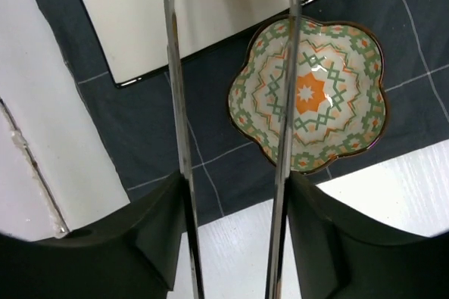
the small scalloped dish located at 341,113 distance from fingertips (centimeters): 10
